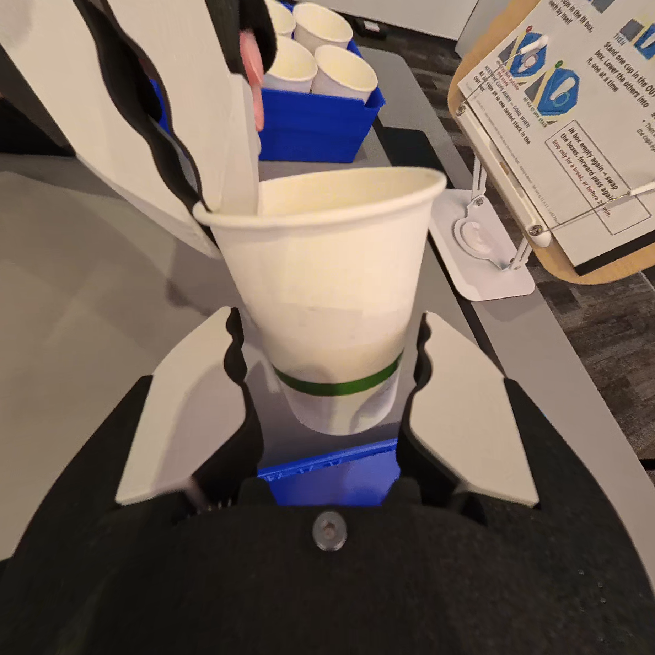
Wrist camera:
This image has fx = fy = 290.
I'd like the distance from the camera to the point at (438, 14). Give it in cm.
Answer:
250.3 cm.
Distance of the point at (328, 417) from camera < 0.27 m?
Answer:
Yes.
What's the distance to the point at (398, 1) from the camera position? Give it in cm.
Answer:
236.0 cm.
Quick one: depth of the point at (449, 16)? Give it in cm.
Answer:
253.8 cm.
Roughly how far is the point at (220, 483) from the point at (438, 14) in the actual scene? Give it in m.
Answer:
3.796 m.
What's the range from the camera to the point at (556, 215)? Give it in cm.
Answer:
29.7 cm.
